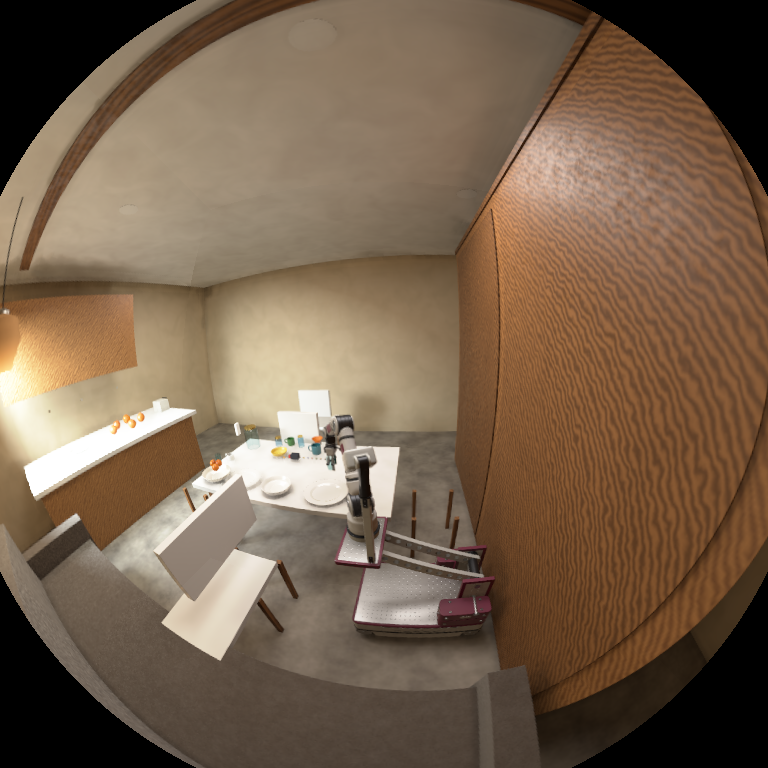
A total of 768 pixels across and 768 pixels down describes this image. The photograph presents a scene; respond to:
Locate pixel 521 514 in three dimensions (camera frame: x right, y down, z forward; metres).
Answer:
(0.700, 0.664, 1.065)

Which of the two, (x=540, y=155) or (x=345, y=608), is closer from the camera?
(x=540, y=155)

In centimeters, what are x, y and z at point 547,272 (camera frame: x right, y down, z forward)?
(66.2, -45.2, 83.0)

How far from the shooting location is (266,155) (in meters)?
1.04

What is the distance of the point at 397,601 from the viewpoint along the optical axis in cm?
118.9

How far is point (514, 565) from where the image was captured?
101.0cm

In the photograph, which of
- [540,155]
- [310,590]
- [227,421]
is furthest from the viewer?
[227,421]

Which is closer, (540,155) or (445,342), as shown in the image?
(540,155)

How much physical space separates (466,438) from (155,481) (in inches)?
147.84

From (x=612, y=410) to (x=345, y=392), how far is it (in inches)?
162.77

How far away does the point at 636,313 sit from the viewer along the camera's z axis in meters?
0.39

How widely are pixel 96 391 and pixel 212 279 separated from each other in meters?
2.89

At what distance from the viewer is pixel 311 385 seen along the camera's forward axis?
4.48m

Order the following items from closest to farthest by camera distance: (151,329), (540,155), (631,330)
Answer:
(631,330), (540,155), (151,329)

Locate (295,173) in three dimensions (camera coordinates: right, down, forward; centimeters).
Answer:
(-62.9, -149.6, 132.4)

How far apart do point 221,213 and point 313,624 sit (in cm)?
334.0

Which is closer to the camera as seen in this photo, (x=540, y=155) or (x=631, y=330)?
(x=631, y=330)

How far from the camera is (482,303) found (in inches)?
73.73

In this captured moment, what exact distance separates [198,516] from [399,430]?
148.46 inches

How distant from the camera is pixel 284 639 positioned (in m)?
0.99

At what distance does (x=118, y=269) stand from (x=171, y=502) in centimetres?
311.7

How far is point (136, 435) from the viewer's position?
6.401 feet

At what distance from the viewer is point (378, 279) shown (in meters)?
3.95
